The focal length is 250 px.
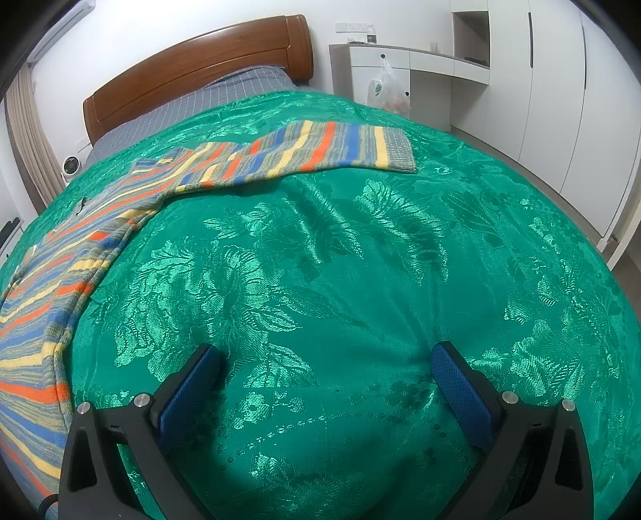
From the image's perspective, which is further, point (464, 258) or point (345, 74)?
point (345, 74)

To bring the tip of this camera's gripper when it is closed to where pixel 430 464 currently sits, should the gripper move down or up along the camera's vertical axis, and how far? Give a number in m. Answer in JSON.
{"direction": "down", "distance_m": 0.029}

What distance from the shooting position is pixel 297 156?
7.88 inches

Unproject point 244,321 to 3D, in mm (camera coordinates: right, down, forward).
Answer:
(-35, 21, 105)

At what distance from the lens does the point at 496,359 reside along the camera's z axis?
0.260 feet

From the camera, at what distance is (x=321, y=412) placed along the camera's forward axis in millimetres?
78

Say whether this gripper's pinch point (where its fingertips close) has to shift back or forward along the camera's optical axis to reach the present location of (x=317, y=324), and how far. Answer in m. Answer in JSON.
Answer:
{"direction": "back", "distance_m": 0.027}

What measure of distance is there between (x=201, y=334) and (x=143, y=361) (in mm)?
36

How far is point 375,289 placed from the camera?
0.362 feet

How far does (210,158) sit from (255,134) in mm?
96

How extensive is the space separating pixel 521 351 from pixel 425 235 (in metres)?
0.079

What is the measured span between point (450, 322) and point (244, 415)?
91 mm

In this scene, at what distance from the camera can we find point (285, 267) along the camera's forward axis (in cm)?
12.6

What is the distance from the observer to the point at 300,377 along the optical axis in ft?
0.287

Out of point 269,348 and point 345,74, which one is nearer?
point 269,348

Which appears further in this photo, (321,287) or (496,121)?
(496,121)

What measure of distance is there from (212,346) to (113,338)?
0.240 feet

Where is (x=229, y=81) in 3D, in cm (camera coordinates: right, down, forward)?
(-57.4, -119.3, 109.4)

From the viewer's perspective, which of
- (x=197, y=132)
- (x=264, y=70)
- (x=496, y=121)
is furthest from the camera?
(x=496, y=121)

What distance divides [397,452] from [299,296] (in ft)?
0.256

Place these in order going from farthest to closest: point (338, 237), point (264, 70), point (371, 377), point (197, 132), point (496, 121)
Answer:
point (496, 121)
point (264, 70)
point (197, 132)
point (338, 237)
point (371, 377)

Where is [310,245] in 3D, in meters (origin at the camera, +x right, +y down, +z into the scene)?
(-0.007, -0.016, 0.135)

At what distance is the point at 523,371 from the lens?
7.2cm

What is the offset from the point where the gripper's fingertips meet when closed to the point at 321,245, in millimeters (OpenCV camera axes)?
(-2, -52, 4)

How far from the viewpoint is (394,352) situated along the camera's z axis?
0.091 meters

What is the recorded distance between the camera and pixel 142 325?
106 mm

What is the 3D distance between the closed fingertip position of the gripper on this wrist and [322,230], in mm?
63
